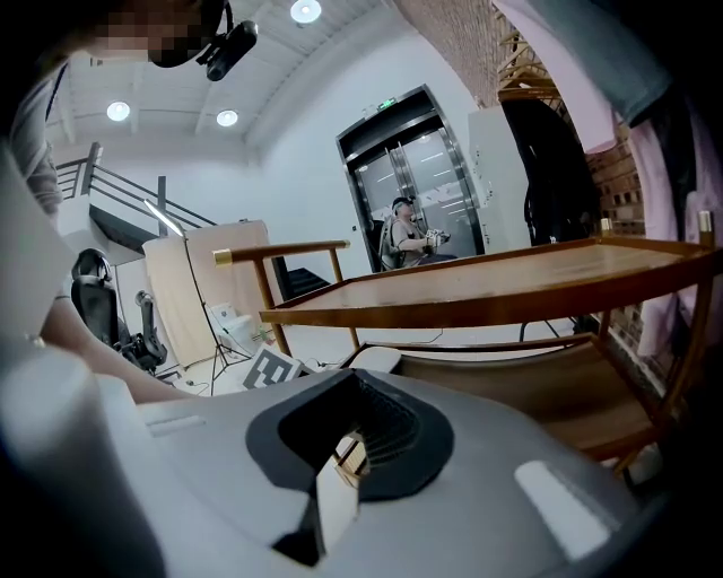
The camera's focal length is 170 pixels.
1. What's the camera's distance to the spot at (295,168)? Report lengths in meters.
3.318 m.
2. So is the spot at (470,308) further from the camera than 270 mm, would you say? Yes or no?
No.
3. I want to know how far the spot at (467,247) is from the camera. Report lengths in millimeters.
2316 mm.
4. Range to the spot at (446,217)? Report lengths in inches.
92.7 in.
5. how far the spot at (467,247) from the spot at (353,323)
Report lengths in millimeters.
2778 mm.
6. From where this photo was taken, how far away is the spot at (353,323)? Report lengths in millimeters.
182 mm.
